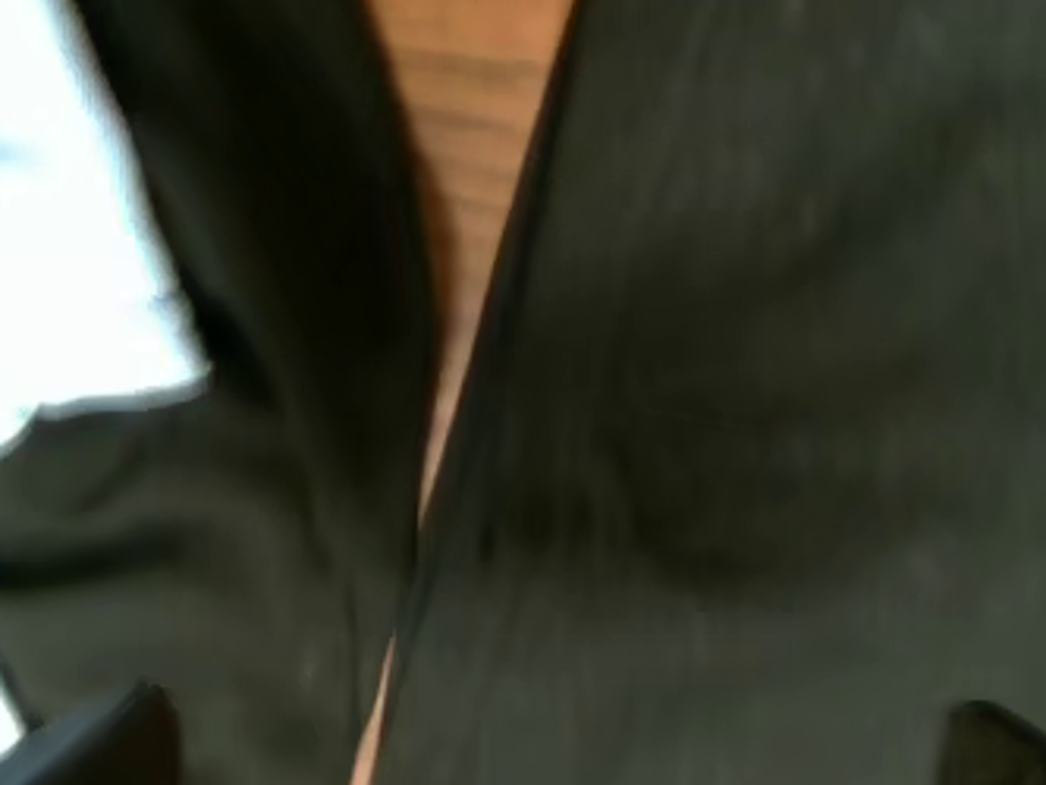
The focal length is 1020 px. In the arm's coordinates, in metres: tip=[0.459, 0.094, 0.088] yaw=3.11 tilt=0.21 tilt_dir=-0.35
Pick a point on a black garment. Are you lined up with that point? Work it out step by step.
Black garment: at (1019, 394)
Going straight down, the gripper lands at: (665, 370)
Error right in the picture ≈ 0.059 m
Error up in the picture ≈ 0.001 m
Picture right, in the arm's axes = (cos(yaw), sin(yaw)) = (cos(3.11), sin(3.11)) = (-1.000, 0.032)
Picture up, in the arm's axes = (-sin(yaw), cos(yaw)) = (-0.032, -1.000)
Move = error right × picture right + error up × picture up = 0.059 × (-1.000, 0.032) + 0.001 × (-0.032, -1.000) = (-0.059, 0.001) m
Target = tip + move = (0.459, 0.094) + (-0.059, 0.001) = (0.400, 0.095) m
Length of the move = √((-0.059)² + 0.001²) = 0.059 m
Lined up (within 0.02 m)? 0.059 ≥ 0.02, so no
